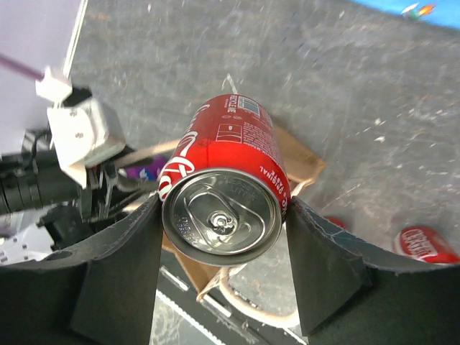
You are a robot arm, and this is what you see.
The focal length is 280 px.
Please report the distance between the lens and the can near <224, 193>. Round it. ~5 in
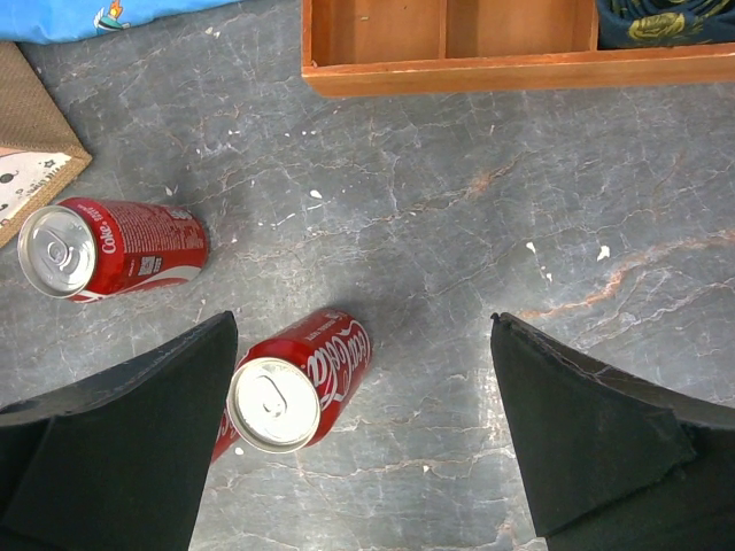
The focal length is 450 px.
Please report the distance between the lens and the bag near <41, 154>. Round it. ~13 in
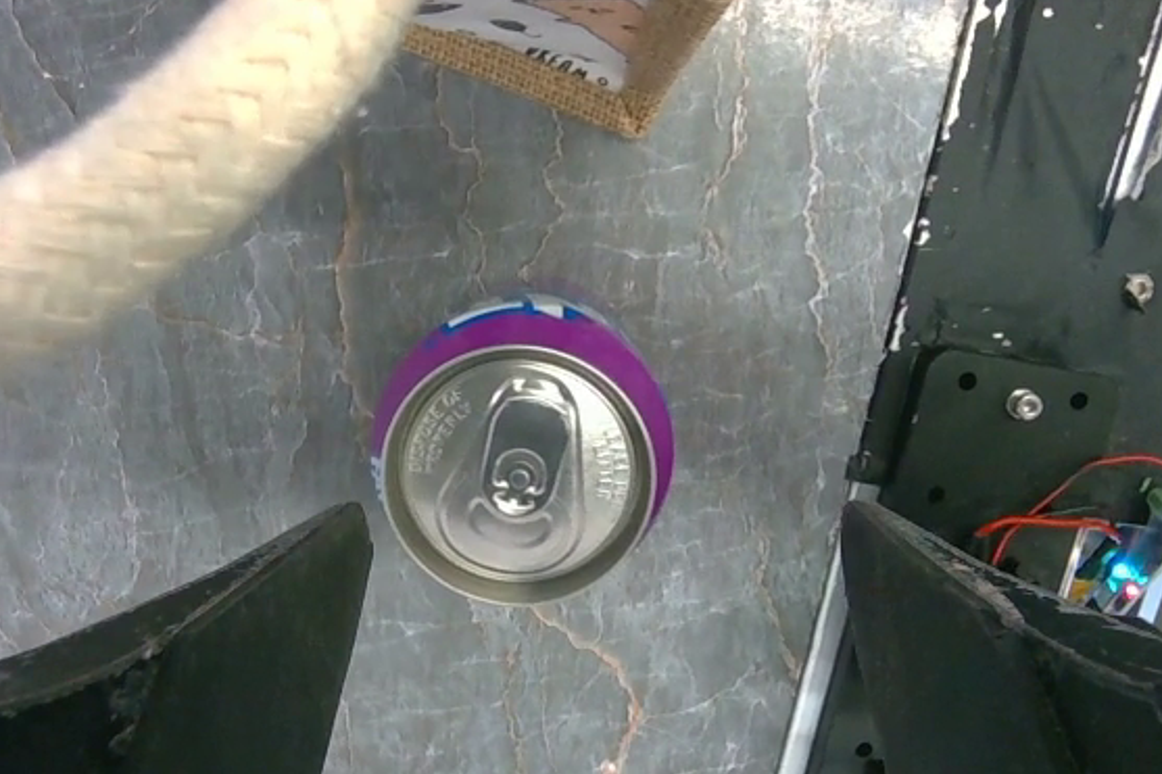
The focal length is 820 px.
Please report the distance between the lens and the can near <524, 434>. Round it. ~6 in
